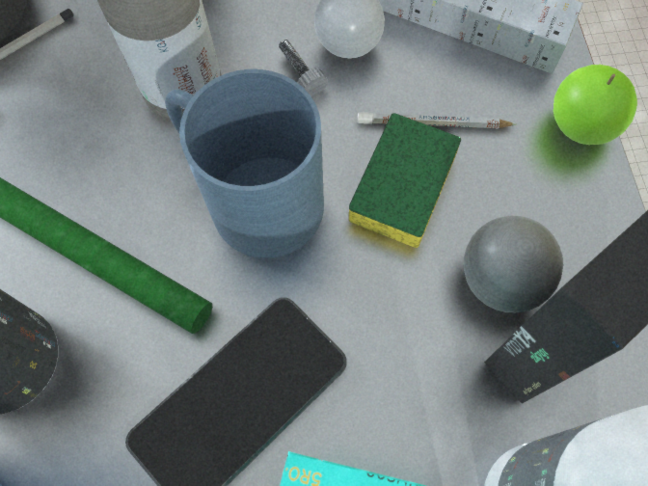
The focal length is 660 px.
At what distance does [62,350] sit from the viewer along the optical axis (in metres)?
0.467

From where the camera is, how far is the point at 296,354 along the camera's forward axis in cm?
45.4

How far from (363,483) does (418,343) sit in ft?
0.655

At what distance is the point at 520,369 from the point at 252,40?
0.346 metres

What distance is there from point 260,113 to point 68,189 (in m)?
0.167

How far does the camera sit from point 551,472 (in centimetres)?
29.6

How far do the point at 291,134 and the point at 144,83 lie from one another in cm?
11.9

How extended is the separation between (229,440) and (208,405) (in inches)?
1.06

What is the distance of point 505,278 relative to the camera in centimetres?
41.9

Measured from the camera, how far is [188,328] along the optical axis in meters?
0.451

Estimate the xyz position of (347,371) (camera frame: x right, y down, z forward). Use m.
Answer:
(0.016, 0.089, 0.457)

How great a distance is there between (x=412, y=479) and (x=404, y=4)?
376 millimetres

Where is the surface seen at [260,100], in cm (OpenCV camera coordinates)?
(-4.2, -9.5, 44.3)

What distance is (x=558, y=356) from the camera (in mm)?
348

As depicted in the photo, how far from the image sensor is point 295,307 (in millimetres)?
467

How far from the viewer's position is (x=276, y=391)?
44.5 centimetres

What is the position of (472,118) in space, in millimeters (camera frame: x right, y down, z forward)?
(119, -99, 522)

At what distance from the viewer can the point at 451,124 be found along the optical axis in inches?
20.57
